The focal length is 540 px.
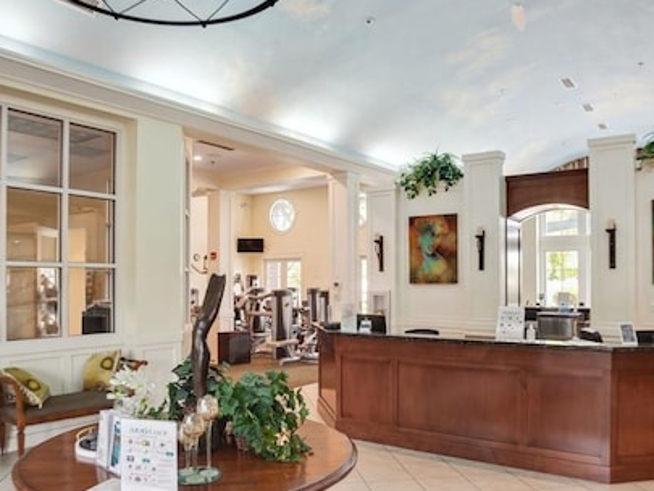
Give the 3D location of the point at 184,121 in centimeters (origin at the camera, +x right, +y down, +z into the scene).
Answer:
(-152, -131, 584)

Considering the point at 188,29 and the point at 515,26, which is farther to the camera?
the point at 515,26

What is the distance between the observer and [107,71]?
203 inches

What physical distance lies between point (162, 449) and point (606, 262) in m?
5.71

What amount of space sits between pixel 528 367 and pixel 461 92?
15.3ft

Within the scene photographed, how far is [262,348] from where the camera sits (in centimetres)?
1042

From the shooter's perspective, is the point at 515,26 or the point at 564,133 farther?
the point at 564,133

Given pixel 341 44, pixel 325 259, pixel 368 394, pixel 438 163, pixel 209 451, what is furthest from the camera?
pixel 325 259

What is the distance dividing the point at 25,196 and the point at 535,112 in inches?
286

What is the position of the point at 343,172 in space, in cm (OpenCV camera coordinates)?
(25, -113, 850)

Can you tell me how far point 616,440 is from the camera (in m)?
3.79

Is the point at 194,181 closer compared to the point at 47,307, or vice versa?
the point at 47,307

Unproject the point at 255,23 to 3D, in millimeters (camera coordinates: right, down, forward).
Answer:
(-685, -2128, 5320)

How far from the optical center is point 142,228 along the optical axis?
5.43 meters

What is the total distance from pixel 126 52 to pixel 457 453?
4.60 metres

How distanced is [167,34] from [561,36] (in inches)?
176

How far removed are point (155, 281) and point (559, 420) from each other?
3944mm

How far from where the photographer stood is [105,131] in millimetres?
5444

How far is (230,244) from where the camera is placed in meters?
11.2

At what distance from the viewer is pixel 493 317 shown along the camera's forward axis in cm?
679

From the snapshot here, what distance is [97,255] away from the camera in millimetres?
5338

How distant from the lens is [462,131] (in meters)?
8.77

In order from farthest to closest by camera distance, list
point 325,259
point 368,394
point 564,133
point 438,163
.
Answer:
point 325,259
point 564,133
point 438,163
point 368,394
